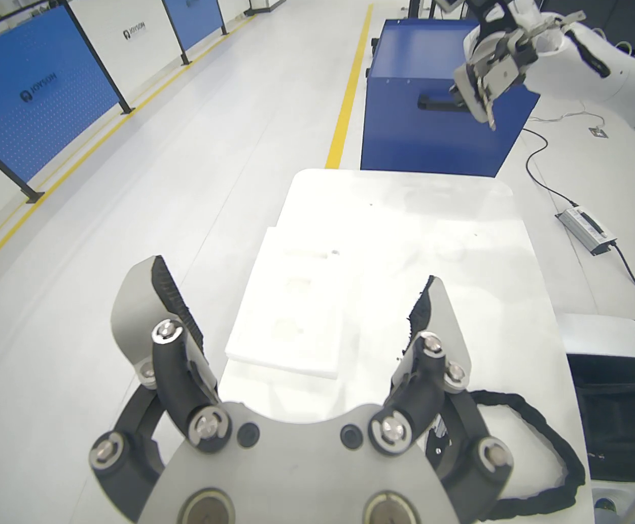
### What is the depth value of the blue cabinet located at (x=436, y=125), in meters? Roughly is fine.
Approximately 0.65m

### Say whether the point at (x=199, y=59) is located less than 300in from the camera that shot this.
Yes

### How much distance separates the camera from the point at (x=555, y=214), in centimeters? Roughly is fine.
Approximately 135cm

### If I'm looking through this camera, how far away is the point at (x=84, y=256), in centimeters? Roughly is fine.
Approximately 142cm

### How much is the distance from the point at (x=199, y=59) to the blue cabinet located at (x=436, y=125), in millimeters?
Approximately 4369mm

